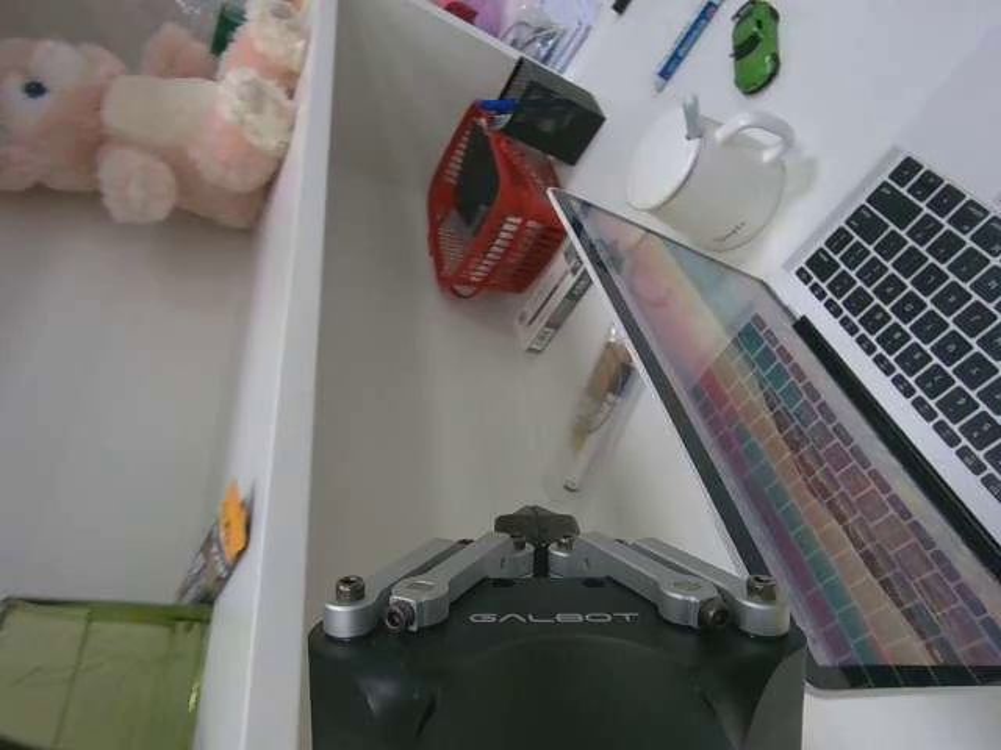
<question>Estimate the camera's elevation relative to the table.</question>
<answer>The camera is at 15.4 in.</answer>
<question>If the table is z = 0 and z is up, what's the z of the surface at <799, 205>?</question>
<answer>It's 0.0 in up.</answer>
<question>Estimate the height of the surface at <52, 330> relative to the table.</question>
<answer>It's 19.0 in up.</answer>
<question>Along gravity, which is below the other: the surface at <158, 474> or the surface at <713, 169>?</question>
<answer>It's the surface at <713, 169>.</answer>
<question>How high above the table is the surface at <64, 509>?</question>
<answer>It's 17.1 in up.</answer>
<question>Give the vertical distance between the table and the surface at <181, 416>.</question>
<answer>Its height is 14.7 in.</answer>
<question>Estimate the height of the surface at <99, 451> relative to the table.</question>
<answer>It's 16.7 in up.</answer>
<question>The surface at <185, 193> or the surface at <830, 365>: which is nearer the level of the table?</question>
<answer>It's the surface at <830, 365>.</answer>
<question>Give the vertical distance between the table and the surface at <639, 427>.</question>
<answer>It's 0.0 in up.</answer>
